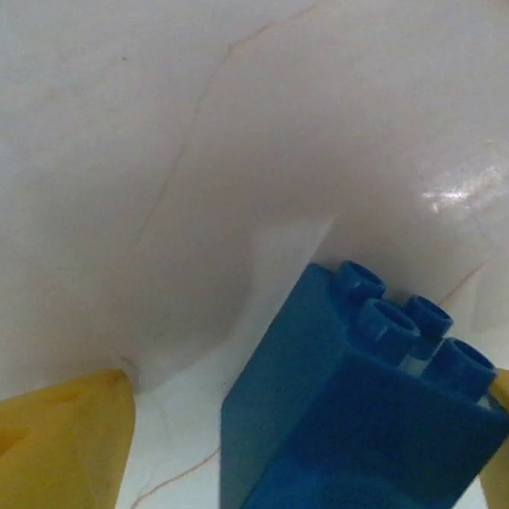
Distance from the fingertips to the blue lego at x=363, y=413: 3 cm.
